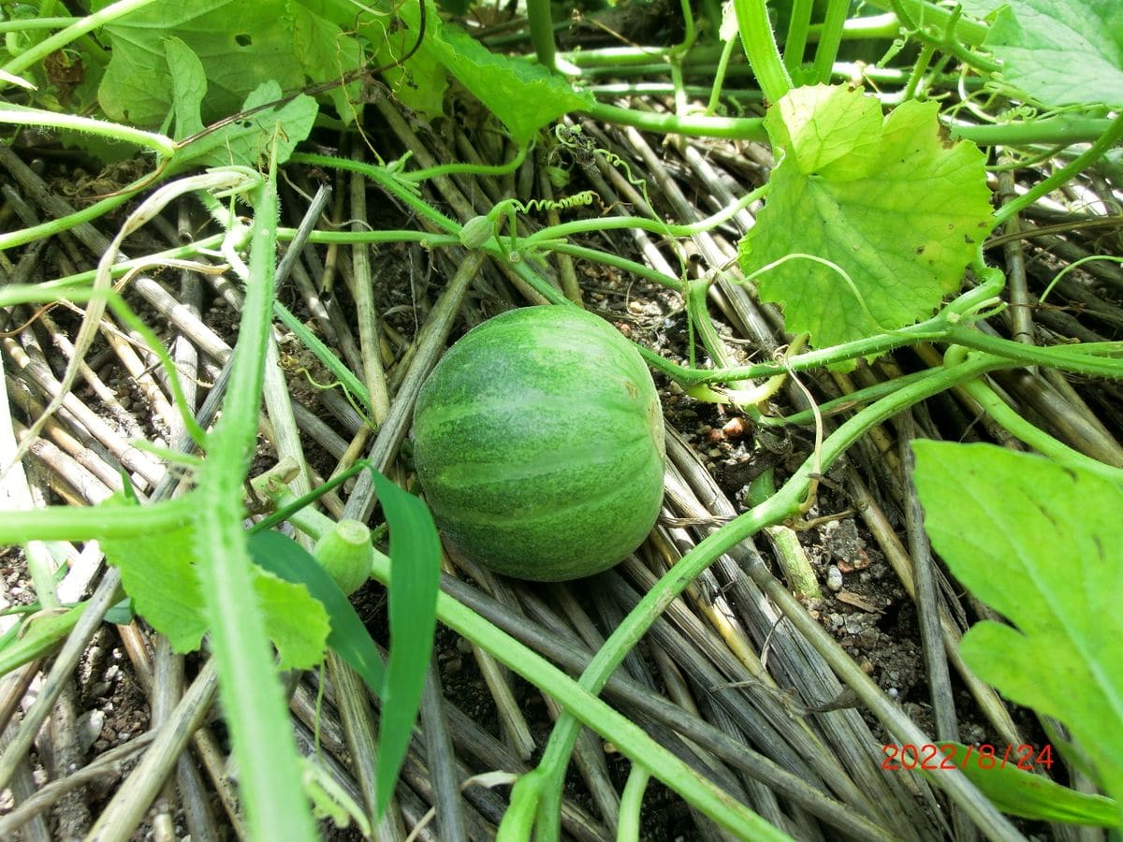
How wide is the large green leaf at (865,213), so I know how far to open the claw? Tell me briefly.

roughly 9.6 cm

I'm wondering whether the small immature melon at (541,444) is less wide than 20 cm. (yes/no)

yes

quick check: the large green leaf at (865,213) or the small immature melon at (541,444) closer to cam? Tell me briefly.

Looks like the small immature melon.

